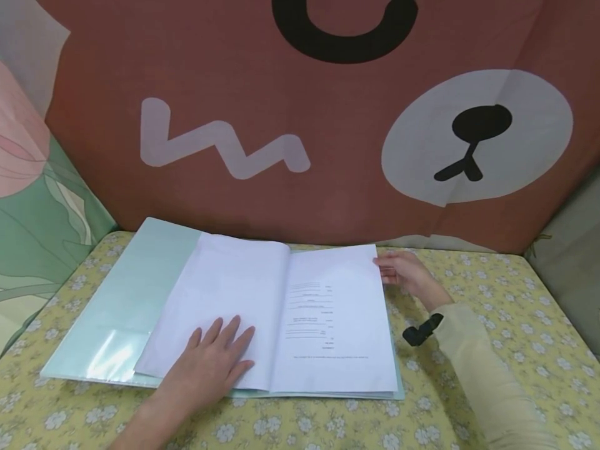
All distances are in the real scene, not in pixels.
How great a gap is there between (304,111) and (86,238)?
53.8 centimetres

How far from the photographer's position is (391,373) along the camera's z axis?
0.449 meters

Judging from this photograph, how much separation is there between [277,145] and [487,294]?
0.551 meters

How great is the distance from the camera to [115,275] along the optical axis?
1.676 feet

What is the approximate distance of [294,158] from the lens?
1.714 feet

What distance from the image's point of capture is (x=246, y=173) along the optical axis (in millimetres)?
541

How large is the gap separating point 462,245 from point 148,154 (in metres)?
0.701

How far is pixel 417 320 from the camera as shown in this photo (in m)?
0.553

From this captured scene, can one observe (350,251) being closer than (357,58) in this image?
No

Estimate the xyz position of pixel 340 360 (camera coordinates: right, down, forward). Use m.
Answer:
(0.065, 0.239, 0.465)

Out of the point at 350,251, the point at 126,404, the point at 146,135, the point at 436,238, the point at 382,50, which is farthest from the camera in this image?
the point at 436,238

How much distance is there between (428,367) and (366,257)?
9.39 inches

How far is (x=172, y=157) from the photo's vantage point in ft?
1.747

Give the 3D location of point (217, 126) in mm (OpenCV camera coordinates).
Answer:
(-133, -178, 490)

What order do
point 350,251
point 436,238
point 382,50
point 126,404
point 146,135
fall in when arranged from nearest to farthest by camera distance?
point 382,50
point 126,404
point 146,135
point 350,251
point 436,238

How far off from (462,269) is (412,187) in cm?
26.5

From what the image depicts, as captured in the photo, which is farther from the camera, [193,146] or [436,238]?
[436,238]

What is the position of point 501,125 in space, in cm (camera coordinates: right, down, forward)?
(35.1, -19.2, 49.0)

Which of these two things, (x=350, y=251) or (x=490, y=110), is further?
(x=350, y=251)

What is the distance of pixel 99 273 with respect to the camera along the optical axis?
632mm

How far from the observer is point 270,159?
523 millimetres

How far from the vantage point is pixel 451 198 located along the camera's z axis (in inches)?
23.22

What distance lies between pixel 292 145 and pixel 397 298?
39.3 cm
